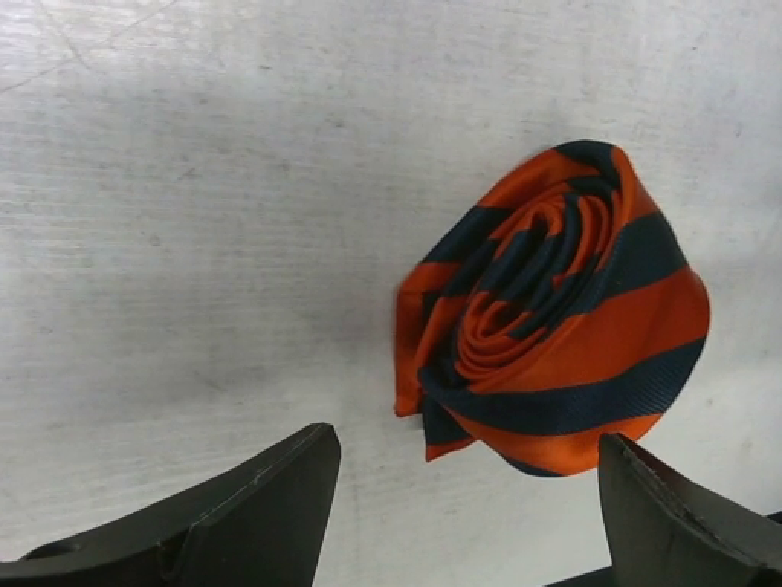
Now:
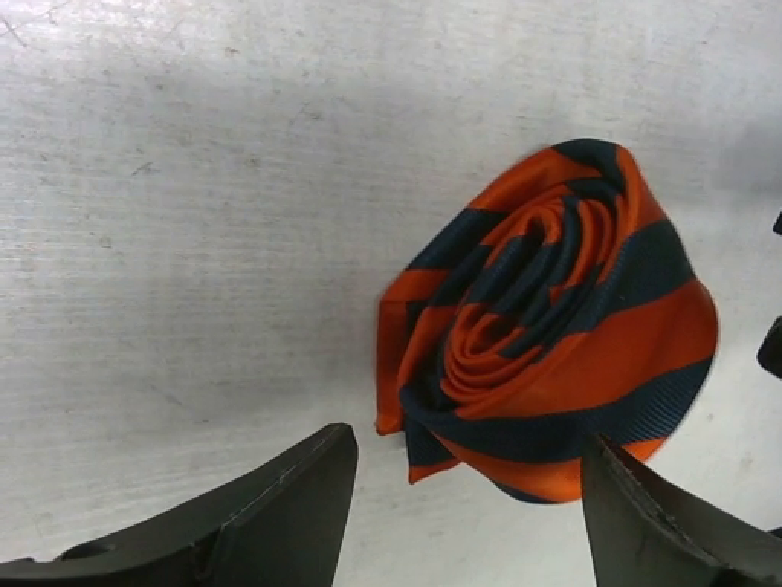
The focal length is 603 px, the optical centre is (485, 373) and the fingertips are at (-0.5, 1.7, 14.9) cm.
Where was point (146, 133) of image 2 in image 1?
[190, 142]
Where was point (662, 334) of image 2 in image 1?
[656, 316]
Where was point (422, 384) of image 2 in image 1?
[437, 366]
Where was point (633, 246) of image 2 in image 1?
[628, 236]
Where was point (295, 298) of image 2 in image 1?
[321, 290]
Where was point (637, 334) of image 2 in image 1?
[633, 316]
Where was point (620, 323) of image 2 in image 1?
[617, 306]
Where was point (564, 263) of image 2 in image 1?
[565, 254]
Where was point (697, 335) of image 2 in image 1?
[690, 317]
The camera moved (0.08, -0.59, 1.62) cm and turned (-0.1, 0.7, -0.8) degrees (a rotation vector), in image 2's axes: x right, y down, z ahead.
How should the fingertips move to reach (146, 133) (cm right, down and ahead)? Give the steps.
Match in image 1: (190, 142)
Lens distortion: small
With the camera's turn undone = (190, 142) rotated by (0.1, -0.7, 0.8) degrees = (184, 135)
Shift in x = 184 - 146 = 38 px
Pixels from centre = 184 - 485 = -301 px
Depth = (focal length * move right - pixels from centre * move ahead) / shift = (603 * 0.08 - (-301) * 1.62) / 38 = (48.24 - (-487.62)) / 38 = 535.86 / 38 = 14.1 cm
Right of the camera = (x - centre x) * depth / focal length = (146 - 485) * 14.1 / 603 = -7.9 cm
Down from the camera = (y - centre y) * depth / focal length = (133 - 373) * 14.1 / 603 = -5.6 cm
Offset = (right, down, depth) - fingertips = (-7.9, -5.6, 14.1) - (-0.5, 1.7, 14.9) = (-7.4, -7.3, -0.8) cm
Would the fingertips close on that exact spot? no
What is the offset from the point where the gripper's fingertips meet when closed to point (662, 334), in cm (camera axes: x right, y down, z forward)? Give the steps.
Match in image 1: (656, 316)
Lens distortion: small
With the camera's turn undone = (656, 316) rotated by (0.1, -0.7, 0.8) degrees = (649, 317)
Shift in y = 317 - 334 = -17 px
Pixels from centre = 317 - 373 = -56 px
Depth = (focal length * move down - pixels from centre * move ahead) / shift = (603 * (-0.59) - (-56) * 1.62) / (-17) = (-355.77 - (-90.72)) / (-17) = -265.05 / (-17) = 15.6 cm
Right of the camera = (x - centre x) * depth / focal length = (662 - 485) * 15.6 / 603 = 4.6 cm
Down from the camera = (y - centre y) * depth / focal length = (334 - 373) * 15.6 / 603 = -1.0 cm
Offset = (right, down, depth) - fingertips = (4.6, -1.0, 15.6) - (-0.5, 1.7, 14.9) = (5.1, -2.7, 0.7) cm
Would the fingertips close on that exact spot? no
